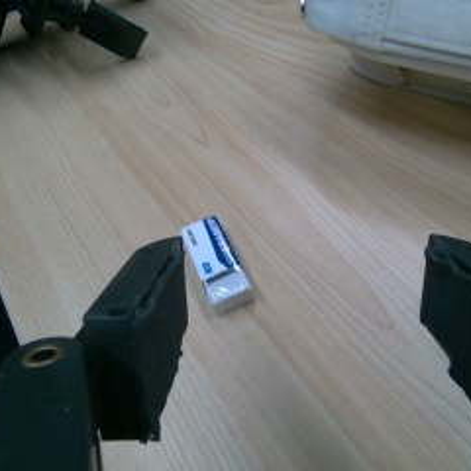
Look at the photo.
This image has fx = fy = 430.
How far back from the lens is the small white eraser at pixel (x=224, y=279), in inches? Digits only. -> 6.7
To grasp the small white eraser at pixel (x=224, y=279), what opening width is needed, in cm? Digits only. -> 1.7
